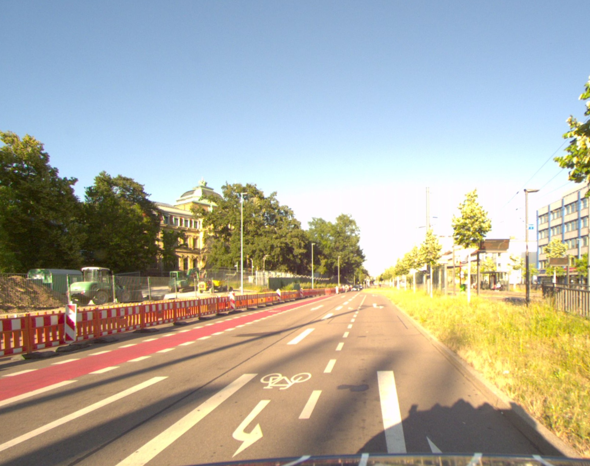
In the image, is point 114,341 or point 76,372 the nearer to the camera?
point 76,372

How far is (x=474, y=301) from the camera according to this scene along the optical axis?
1375 cm

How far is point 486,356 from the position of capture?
18.7ft

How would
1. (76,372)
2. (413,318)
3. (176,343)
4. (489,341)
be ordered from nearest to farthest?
(489,341), (76,372), (176,343), (413,318)

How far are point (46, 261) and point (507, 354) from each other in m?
48.5

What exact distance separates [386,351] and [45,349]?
9041 mm

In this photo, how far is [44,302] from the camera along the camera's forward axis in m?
21.6

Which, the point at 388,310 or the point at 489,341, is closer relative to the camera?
the point at 489,341

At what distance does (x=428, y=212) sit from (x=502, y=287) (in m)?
21.3

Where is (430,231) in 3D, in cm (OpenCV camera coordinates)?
(1042, -23, 2411)

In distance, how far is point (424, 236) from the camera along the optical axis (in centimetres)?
2413

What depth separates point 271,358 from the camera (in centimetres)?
772

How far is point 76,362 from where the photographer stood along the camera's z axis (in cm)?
938

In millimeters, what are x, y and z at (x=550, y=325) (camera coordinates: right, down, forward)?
(6294, 2176, 6872)

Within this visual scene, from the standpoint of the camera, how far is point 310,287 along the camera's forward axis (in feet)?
187

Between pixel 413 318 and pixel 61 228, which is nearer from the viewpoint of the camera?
pixel 413 318

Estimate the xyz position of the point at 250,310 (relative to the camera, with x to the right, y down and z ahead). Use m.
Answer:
(-2.87, 5.46, 23.99)

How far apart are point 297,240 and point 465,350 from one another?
66.2 m

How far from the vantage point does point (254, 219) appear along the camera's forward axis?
7081 centimetres

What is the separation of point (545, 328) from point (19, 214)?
4847cm

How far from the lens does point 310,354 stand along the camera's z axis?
25.8ft

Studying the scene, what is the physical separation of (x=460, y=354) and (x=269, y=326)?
9.55 metres

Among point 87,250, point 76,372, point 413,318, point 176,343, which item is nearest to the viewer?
point 76,372
